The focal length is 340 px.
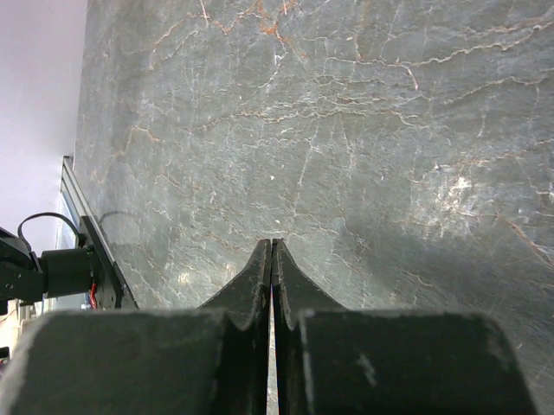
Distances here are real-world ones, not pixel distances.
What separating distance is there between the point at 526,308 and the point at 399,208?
0.054 m

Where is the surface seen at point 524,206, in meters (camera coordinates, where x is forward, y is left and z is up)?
(0.108, -0.080, 0.001)

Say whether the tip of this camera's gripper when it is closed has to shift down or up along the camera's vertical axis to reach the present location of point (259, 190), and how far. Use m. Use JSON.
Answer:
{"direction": "up", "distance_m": 0.029}

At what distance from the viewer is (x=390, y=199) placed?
14.3 cm

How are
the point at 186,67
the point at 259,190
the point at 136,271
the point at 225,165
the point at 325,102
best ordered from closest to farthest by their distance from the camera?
the point at 325,102 < the point at 259,190 < the point at 225,165 < the point at 186,67 < the point at 136,271

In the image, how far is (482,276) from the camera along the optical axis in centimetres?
11.7

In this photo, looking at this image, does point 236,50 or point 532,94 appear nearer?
point 532,94

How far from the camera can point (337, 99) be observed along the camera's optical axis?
6.41 inches

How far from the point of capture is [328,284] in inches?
6.66

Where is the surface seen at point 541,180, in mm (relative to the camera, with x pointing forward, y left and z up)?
(104, -83, 9)

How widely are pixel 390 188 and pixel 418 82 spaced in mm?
43

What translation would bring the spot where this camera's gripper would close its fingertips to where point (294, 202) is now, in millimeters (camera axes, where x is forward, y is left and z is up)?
(36, -13, 21)

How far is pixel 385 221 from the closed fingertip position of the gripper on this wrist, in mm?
51

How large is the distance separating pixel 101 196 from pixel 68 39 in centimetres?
31.6

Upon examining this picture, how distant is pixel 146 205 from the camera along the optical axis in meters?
0.346

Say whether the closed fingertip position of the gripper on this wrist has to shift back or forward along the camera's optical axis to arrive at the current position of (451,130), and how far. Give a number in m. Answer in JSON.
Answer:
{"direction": "back", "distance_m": 0.025}

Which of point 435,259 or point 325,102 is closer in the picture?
point 435,259

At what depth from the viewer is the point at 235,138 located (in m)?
0.226

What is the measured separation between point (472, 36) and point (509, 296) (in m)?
0.090

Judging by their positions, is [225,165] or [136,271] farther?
[136,271]

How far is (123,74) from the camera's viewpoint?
39.4 centimetres

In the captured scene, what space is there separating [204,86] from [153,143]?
0.103 metres

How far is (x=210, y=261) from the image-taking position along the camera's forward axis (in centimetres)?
25.3

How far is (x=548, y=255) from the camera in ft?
0.339

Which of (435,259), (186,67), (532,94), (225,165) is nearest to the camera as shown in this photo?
(532,94)

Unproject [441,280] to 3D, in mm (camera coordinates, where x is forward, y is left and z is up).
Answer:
(128, -63, -28)

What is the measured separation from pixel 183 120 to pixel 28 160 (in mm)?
524
